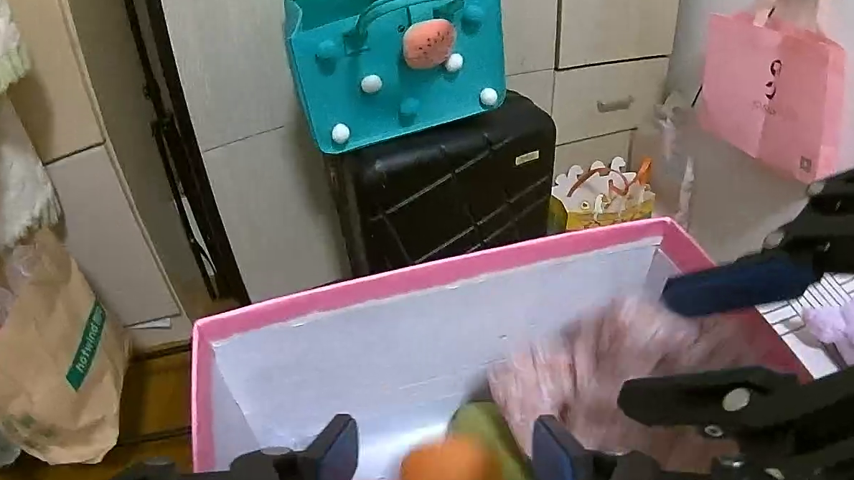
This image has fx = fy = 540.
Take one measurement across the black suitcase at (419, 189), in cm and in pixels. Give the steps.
Real size ≈ 36.5 cm
Opposite edges: (336, 209), (554, 157)
Apparent size = √((554 − 336)² + (209 − 157)²) = 224 px
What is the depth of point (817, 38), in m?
0.656
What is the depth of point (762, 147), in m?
0.849
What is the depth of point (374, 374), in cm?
22.8
